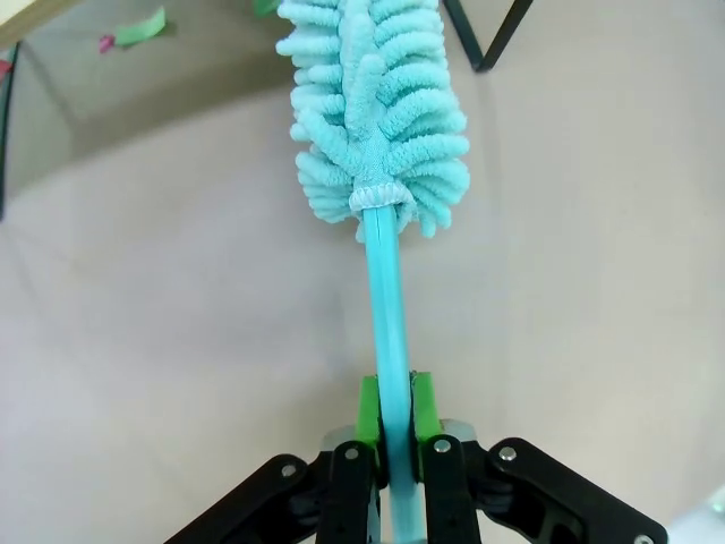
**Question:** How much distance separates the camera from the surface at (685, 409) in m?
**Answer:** In camera coordinates, the surface at (685, 409) has a depth of 0.254 metres.

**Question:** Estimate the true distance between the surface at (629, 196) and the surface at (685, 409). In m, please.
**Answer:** The segment joining the surface at (629, 196) and the surface at (685, 409) has a length of 0.182 metres.

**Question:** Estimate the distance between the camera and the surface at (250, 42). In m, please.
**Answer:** From the viewpoint of this photo, the surface at (250, 42) is 0.251 metres away.

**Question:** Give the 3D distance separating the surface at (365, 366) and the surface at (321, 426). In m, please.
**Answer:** Measured point to point, the surface at (365, 366) and the surface at (321, 426) are 0.047 metres apart.

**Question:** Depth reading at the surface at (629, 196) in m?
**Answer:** The range from the camera to the surface at (629, 196) is 0.258 metres.

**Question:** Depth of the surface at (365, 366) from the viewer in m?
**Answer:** The range from the camera to the surface at (365, 366) is 0.244 metres.

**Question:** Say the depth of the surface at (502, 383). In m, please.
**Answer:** In this image, the depth of the surface at (502, 383) is roughly 0.248 metres.

